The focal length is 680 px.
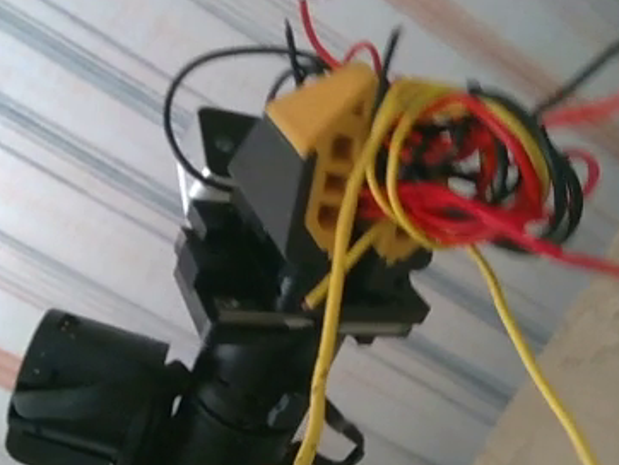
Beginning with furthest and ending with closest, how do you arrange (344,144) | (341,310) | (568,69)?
(568,69) > (341,310) > (344,144)

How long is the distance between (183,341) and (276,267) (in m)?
0.458

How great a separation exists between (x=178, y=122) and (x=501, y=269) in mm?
373

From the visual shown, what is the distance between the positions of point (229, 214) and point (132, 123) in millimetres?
409

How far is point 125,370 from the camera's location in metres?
0.287

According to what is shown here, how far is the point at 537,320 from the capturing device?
0.742 meters

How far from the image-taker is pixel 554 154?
0.177 metres

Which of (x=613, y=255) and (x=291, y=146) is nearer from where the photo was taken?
(x=291, y=146)

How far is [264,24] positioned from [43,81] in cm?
21.5

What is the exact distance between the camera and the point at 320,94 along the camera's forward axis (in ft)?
0.775

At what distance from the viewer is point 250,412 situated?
28.0 cm

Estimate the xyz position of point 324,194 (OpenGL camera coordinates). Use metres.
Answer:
(0.005, 0.013, -0.229)

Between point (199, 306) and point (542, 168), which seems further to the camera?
point (199, 306)

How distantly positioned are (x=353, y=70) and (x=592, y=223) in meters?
0.585

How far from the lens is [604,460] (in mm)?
533

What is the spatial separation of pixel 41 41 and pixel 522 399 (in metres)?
0.572

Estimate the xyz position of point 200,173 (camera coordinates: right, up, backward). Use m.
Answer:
(-0.050, 0.027, -0.312)

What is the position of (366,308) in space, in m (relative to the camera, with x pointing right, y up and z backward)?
(0.022, -0.029, -0.256)

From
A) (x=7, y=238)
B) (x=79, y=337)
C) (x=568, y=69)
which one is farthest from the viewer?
(x=568, y=69)

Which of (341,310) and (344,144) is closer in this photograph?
(344,144)

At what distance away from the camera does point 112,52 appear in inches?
24.89

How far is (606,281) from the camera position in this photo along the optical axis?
650 millimetres

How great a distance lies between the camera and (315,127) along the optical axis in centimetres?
22.6
